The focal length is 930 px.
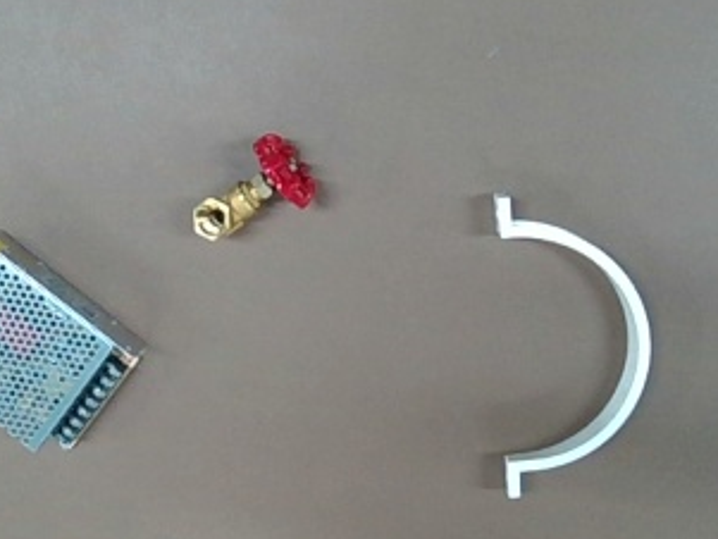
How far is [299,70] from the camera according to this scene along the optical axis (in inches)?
23.55

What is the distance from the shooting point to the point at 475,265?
0.614 m

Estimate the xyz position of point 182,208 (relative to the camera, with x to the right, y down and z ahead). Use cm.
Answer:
(-11.9, -4.0, 61.3)

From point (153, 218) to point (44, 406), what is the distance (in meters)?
0.147

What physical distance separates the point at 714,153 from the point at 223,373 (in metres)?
0.346

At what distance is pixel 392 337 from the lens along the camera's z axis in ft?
2.043

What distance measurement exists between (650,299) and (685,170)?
0.275 feet

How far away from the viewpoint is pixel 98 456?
64.1 cm

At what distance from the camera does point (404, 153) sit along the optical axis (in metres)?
0.605

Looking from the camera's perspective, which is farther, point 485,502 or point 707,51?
point 485,502

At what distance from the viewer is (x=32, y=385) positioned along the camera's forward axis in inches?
23.75

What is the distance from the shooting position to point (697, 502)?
0.634 meters

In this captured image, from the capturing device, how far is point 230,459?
2.096 ft

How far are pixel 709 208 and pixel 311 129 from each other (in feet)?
0.843

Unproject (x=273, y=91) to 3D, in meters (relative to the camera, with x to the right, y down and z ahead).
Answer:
(-0.056, -0.114, 0.601)

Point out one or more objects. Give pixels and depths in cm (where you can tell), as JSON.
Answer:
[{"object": "white curved bracket", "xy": [638, 351], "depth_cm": 59.7}, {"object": "red-handled brass valve", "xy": [251, 191], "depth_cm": 58.1}, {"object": "metal mesh box", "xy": [25, 344]}]
